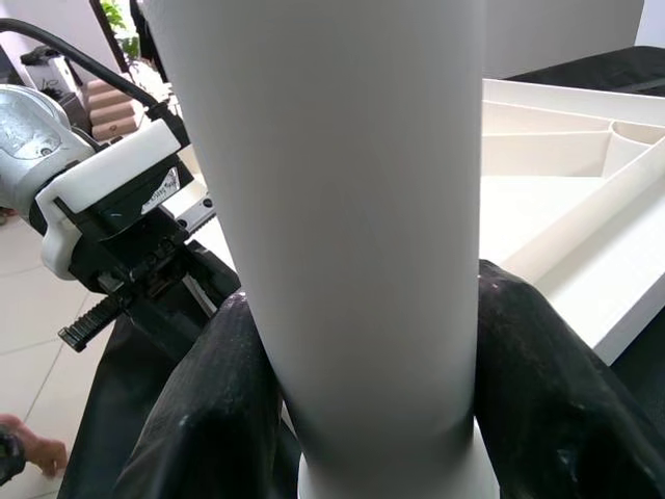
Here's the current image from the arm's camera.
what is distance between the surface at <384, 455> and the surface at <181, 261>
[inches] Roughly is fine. 7
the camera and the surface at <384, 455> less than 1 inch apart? No.
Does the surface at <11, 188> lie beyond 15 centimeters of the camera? Yes.
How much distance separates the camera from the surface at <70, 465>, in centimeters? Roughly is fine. 22
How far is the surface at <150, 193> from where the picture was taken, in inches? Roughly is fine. 6
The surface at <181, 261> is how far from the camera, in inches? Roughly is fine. 8
